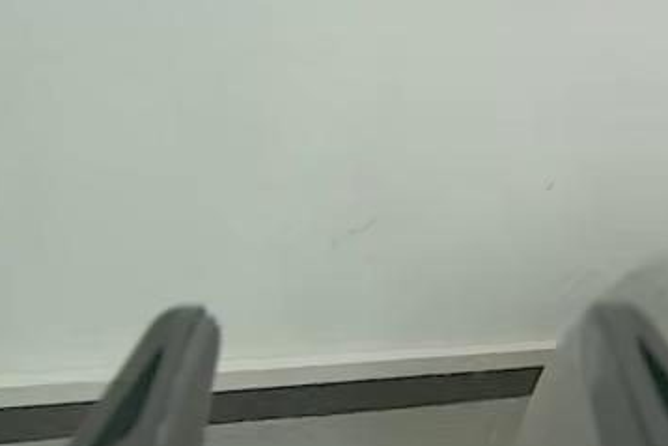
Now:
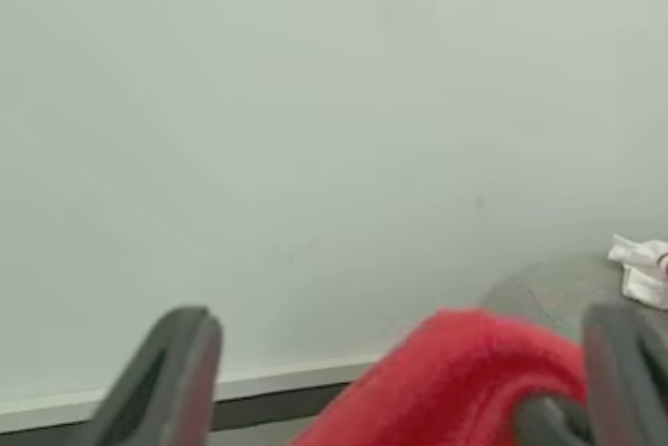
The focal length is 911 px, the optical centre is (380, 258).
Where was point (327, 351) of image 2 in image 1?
[431, 339]
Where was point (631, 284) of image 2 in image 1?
out of view
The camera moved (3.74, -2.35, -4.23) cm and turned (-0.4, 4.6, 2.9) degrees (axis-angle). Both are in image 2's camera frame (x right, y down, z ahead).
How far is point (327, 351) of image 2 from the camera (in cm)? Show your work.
In image 1: (431, 339)
Lens distortion: small
With the camera's turn undone = (431, 339) rotated by (0.4, -4.6, -2.9) degrees = (362, 332)
Shift in x = 362 - 327 = 35 px
Pixels from centre = 362 - 380 = -18 px
Depth = (focal length · move right - pixels from centre · move ahead) / shift = (911 · 3.74 - (-18) · (-4.23)) / 35 = (3407.14 - 76.14) / 35 = 3331 / 35 = 95.2 cm
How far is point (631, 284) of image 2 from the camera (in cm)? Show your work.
In image 1: out of view, so can't triangulate
Estimated depth ≈ 62.5 cm
